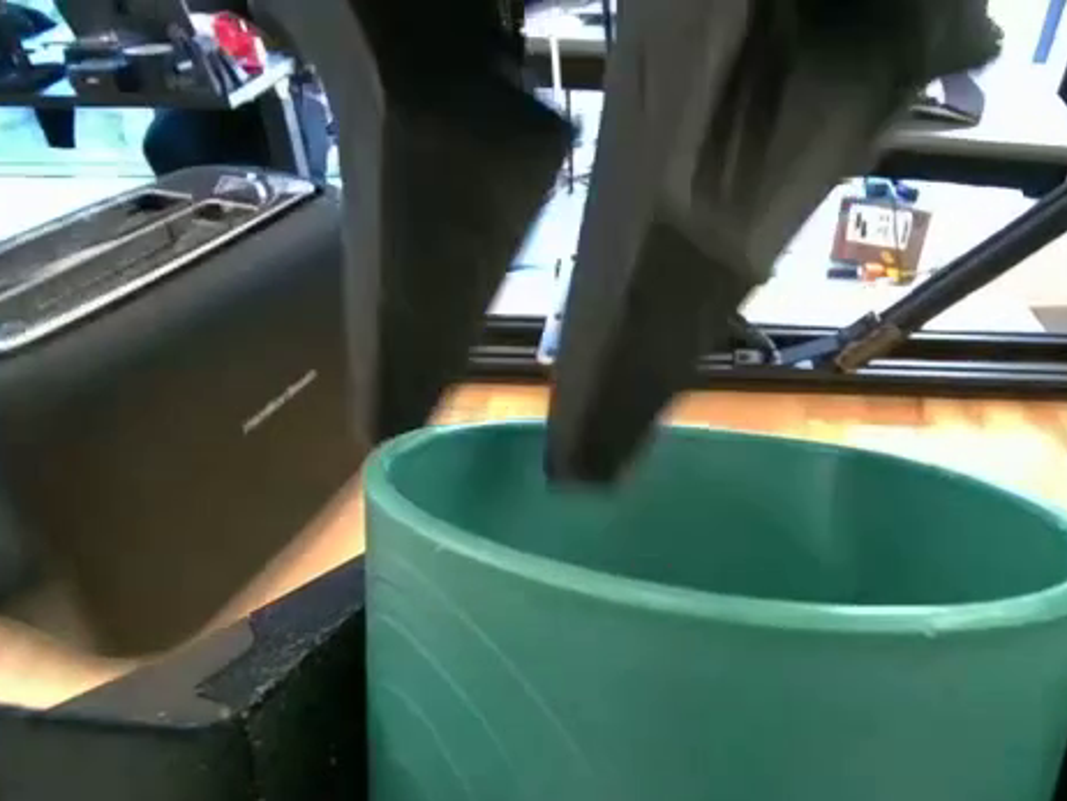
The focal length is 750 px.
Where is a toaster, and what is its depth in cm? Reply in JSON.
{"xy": [107, 442], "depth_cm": 31.3}
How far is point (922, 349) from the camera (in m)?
0.597
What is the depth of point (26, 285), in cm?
33.0
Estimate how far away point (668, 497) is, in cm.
11.9
